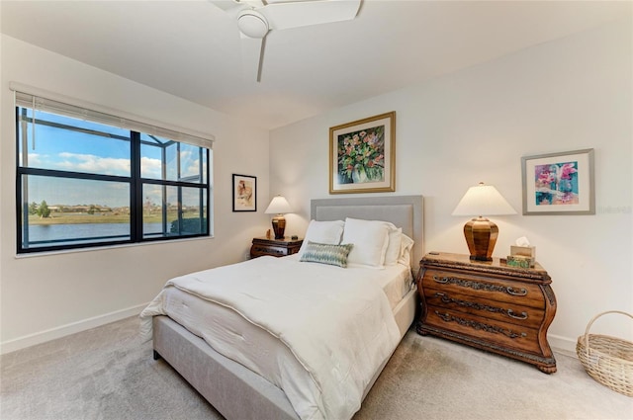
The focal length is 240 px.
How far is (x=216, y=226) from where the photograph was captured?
142 inches

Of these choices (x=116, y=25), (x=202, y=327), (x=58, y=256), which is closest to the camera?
(x=202, y=327)

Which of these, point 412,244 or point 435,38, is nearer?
point 435,38

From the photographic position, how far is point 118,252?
2.68 meters

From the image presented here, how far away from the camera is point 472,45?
217 cm

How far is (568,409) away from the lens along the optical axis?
144cm

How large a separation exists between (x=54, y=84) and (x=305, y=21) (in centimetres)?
252

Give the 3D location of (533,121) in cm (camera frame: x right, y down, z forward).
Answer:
(199, -82, 221)

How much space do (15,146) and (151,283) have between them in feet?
5.86

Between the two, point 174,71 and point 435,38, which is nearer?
point 435,38

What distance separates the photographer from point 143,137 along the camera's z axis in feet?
9.70

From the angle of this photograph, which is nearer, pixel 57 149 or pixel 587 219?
pixel 587 219

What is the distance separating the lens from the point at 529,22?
6.23 feet

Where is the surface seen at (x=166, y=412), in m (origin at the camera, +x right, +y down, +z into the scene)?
(-0.90, 1.22, 1.45)

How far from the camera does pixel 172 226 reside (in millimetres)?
3244

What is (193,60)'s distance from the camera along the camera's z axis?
2.36 meters

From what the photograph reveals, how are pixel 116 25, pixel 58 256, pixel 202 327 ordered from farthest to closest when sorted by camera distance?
pixel 58 256 > pixel 116 25 > pixel 202 327

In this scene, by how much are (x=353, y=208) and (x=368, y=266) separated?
39.6 inches

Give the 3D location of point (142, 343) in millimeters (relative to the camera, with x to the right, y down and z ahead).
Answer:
(-1557, 1197, 2164)

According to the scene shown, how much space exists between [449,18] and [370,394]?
2.77m

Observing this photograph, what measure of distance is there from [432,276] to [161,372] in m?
2.35

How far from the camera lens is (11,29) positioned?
6.52ft

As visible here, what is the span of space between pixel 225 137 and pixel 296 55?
6.19ft
